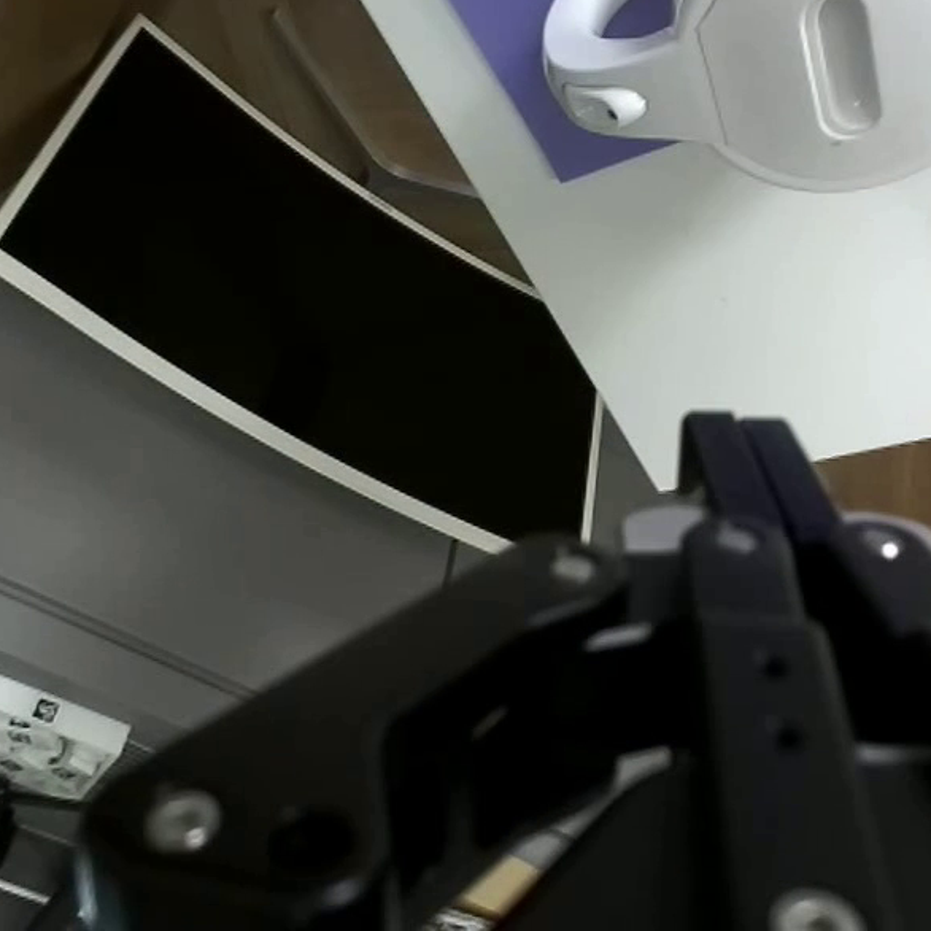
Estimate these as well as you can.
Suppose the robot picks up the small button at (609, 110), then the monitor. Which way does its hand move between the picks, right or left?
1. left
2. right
1
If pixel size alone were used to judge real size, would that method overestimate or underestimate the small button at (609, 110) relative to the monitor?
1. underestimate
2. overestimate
2
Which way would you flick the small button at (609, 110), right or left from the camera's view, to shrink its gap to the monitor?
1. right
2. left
2
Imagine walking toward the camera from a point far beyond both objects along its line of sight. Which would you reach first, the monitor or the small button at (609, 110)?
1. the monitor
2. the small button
1
